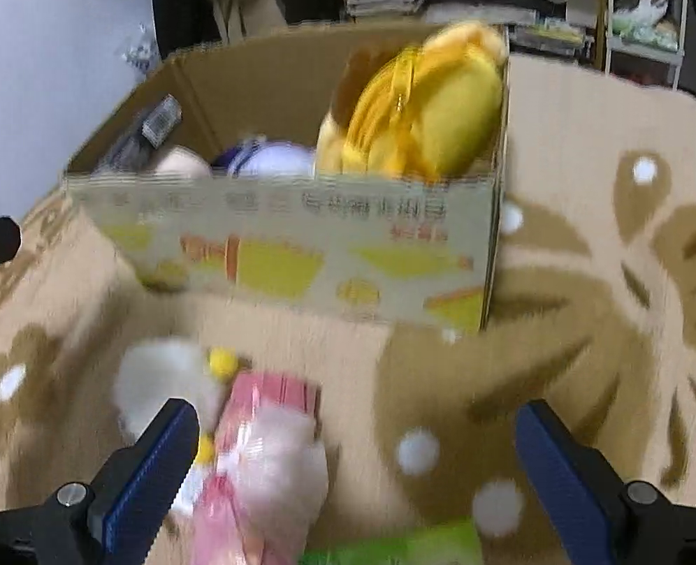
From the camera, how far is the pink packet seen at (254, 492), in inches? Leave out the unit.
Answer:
7.0
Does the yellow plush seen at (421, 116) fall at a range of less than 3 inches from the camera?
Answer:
No
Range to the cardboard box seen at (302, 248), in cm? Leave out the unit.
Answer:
19.9
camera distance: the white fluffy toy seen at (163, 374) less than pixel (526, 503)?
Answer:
No
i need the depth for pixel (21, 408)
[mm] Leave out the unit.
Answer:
247
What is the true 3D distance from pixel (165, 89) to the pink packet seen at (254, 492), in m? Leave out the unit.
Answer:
0.279
